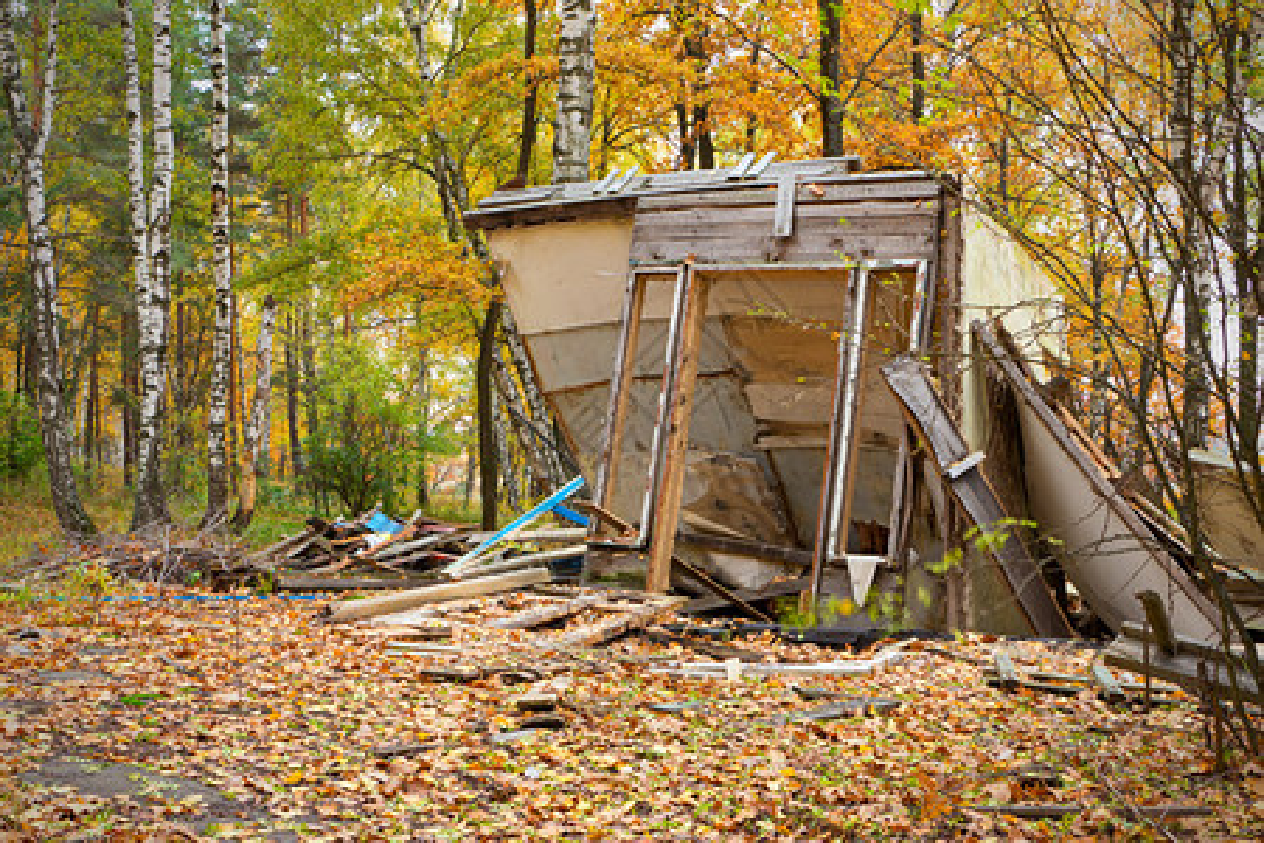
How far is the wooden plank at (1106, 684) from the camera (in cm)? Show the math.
Endpoints: (1097, 662), (1116, 701)
Real size: about 25.6 cm
Apparent size = sqrt((1116 - 1097)^2 + (701 - 662)^2) = 43 px
Focal length: about 1110 px
Distance = focal length * real size / apparent size = 1110 * 25.6 / 43 = 660.8 cm
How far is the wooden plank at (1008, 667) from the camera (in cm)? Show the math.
Endpoints: (998, 650), (1011, 689)
Real size: about 25.4 cm
Apparent size = sqrt((1011 - 998)^2 + (689 - 650)^2) = 41 px
Distance = focal length * real size / apparent size = 1110 * 25.4 / 41 = 687.7 cm
